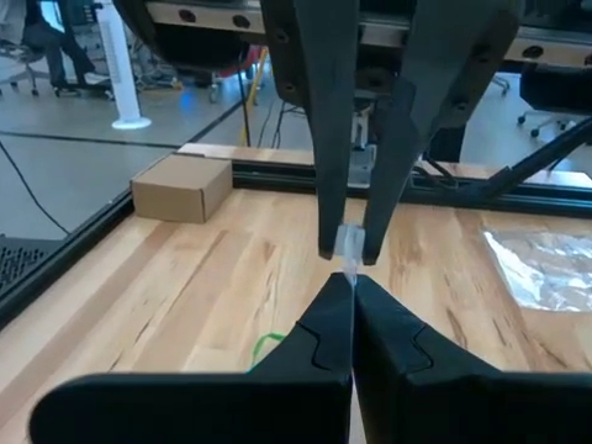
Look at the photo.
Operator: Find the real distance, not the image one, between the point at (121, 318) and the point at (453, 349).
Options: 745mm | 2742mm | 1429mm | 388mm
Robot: 388mm
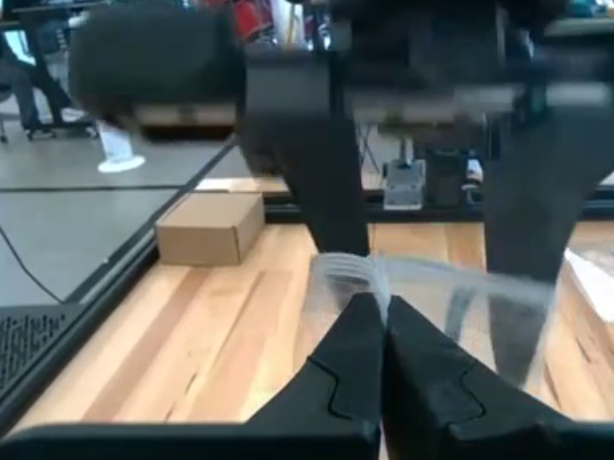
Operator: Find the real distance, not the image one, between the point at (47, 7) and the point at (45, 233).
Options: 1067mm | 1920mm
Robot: 1920mm
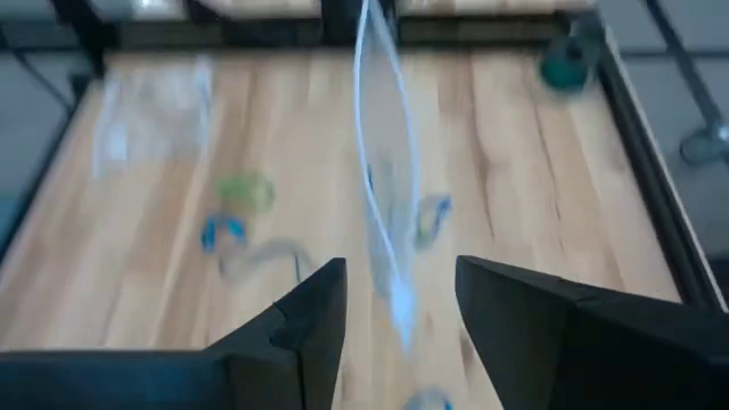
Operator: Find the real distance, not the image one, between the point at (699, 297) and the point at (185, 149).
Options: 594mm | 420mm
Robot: 594mm
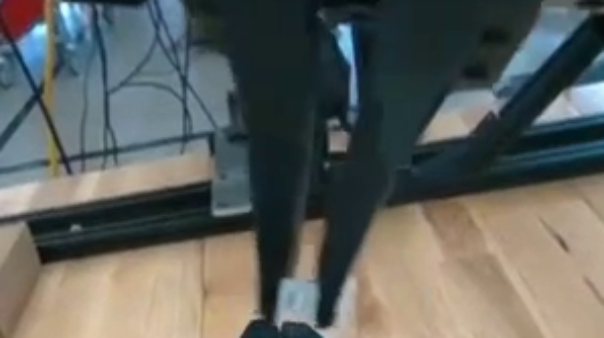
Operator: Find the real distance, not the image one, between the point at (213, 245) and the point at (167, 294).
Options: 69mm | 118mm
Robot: 69mm
